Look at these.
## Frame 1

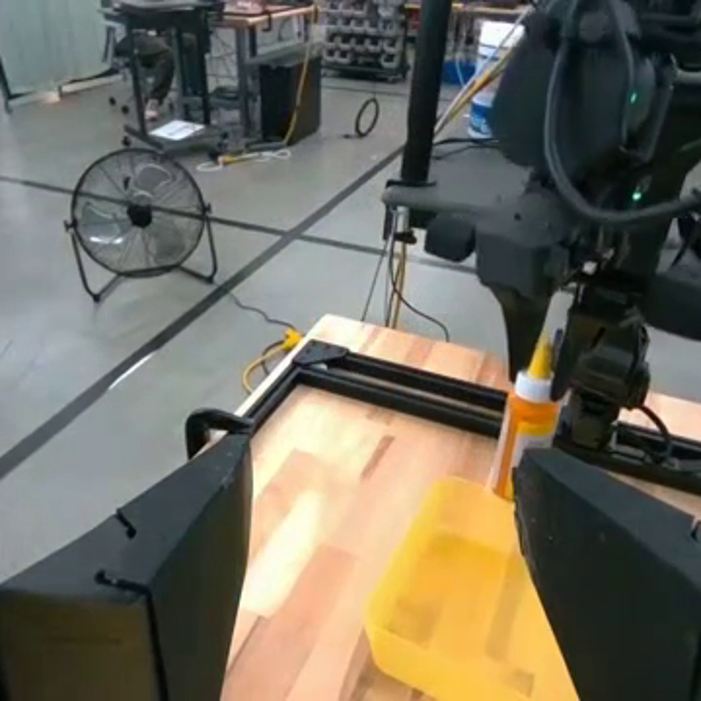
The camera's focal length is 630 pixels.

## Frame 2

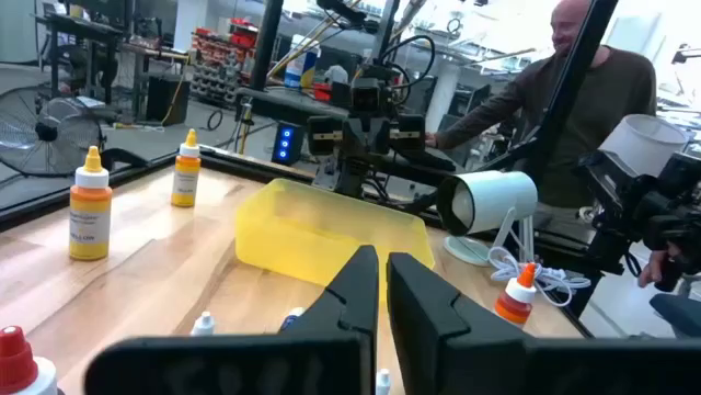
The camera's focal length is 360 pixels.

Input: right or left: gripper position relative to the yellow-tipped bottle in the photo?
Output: Right
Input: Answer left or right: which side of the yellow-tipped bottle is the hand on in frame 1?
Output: Left
